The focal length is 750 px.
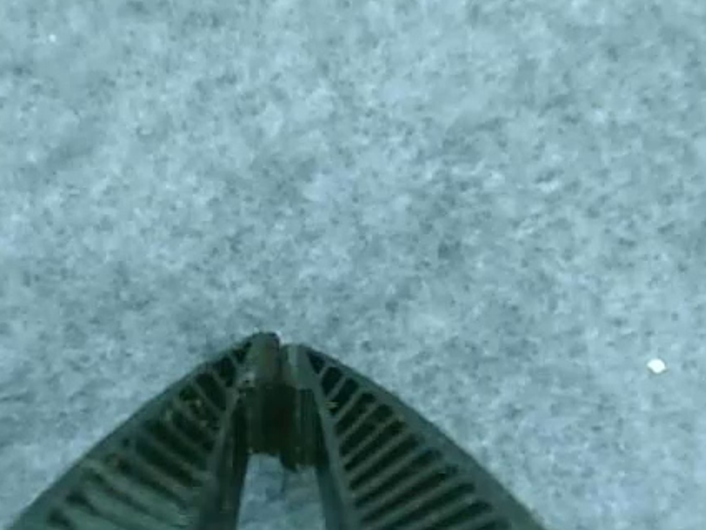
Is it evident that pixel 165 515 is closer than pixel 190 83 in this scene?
Yes

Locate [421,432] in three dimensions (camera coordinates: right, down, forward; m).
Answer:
(0.009, 0.022, 0.100)

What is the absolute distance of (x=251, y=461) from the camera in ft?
0.42

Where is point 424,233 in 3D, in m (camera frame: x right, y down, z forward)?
(0.012, -0.005, 0.123)

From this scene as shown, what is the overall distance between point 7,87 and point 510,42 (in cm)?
8.6

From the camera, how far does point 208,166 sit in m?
0.12

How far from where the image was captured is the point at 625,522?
0.411 ft

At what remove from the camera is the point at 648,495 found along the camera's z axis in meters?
0.12

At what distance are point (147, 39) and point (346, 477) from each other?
8.1cm

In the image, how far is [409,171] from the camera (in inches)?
4.83

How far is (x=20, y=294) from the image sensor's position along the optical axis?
12.7 centimetres

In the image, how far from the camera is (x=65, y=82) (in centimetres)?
12.8

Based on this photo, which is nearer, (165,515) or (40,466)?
(165,515)

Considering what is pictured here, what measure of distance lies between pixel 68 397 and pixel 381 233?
5.9 cm

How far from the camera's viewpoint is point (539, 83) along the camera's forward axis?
122 millimetres

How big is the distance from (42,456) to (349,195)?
2.67 inches

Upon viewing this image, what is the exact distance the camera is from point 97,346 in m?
0.13

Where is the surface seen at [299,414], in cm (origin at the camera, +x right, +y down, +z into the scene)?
(-0.8, 2.2, 11.0)

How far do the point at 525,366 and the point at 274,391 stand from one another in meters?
0.04

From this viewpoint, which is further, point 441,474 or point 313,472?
point 313,472
